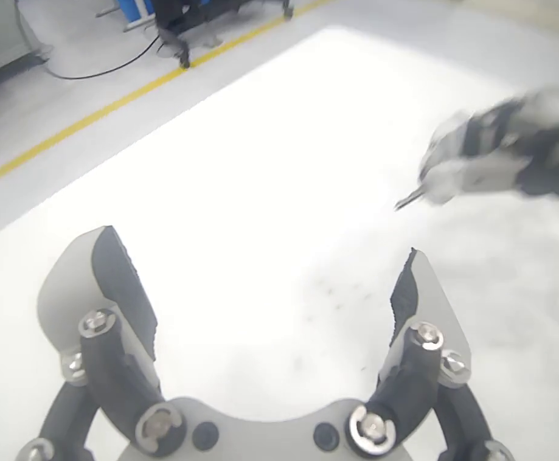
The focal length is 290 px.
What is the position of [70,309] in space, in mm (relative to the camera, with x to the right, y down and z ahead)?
(-58, 22, 77)

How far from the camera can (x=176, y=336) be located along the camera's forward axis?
0.275 meters

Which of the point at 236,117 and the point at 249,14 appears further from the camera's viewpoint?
the point at 249,14

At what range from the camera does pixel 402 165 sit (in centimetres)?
38.5

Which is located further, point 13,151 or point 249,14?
point 249,14

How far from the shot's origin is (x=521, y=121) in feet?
0.620

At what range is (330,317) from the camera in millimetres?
277

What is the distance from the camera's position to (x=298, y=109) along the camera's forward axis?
464mm

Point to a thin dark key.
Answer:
[409, 199]

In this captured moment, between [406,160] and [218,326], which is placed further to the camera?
[406,160]

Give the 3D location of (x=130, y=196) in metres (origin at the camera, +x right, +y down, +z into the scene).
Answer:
(-0.200, -0.045, 0.381)

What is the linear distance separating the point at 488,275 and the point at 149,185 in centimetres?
41.5

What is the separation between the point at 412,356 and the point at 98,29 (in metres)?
3.535

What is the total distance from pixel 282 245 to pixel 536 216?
11.62 inches

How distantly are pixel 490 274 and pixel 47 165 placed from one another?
198.5 centimetres

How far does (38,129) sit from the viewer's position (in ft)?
5.673

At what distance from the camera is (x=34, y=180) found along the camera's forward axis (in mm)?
1464

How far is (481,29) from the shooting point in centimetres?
208.0
